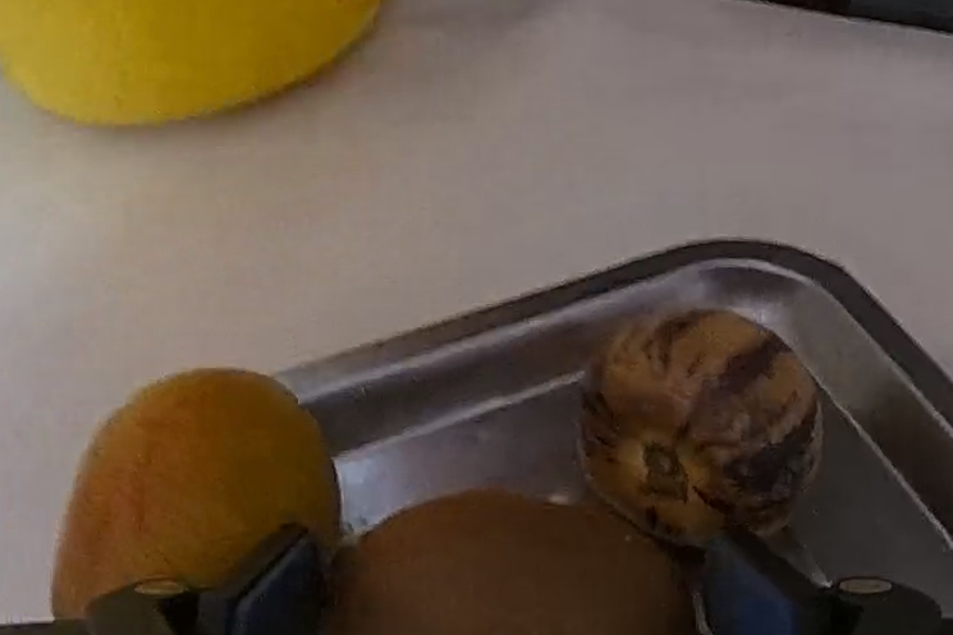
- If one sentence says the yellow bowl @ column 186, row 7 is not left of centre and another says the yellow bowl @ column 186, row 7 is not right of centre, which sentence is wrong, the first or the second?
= the first
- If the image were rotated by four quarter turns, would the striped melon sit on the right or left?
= right
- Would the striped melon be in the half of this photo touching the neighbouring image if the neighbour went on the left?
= no
